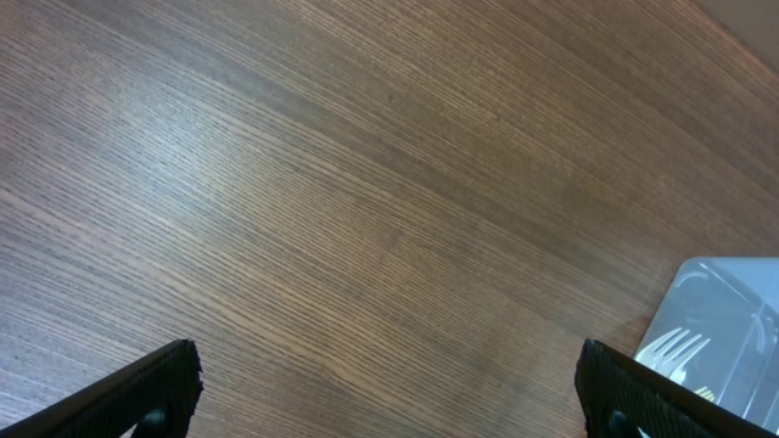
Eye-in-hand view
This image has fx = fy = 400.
* **pre-approach gripper alignment for the white fork at 663,360 (cm; count right and down as positive):** [20.4, 15.0]
* **jaw tips to the white fork at 663,360 forward along the approach axis (cm):** 14.5
